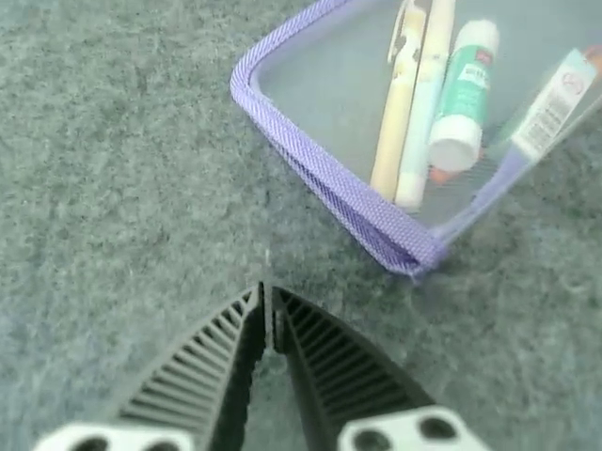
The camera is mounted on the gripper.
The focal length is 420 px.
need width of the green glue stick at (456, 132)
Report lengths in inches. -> 0.7 in
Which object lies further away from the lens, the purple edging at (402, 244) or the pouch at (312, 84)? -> The pouch
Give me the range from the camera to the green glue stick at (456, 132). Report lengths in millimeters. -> 163 mm
